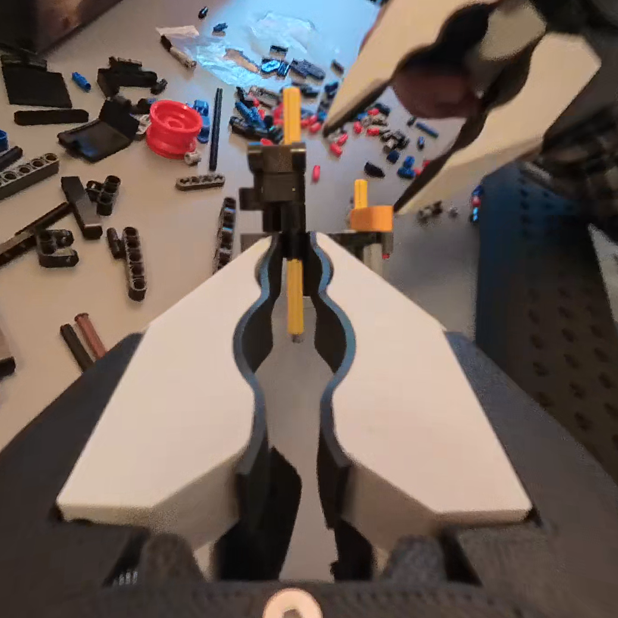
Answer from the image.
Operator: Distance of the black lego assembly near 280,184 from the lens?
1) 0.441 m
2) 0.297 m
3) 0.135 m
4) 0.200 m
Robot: 3
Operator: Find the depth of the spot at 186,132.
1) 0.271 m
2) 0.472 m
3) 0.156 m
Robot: 1
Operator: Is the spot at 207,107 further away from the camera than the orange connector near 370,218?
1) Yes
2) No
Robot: 1
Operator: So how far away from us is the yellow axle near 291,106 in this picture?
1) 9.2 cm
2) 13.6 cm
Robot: 2
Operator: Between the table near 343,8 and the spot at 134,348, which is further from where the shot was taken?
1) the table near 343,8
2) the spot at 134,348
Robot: 1
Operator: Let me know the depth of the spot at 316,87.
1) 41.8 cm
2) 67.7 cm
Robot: 1
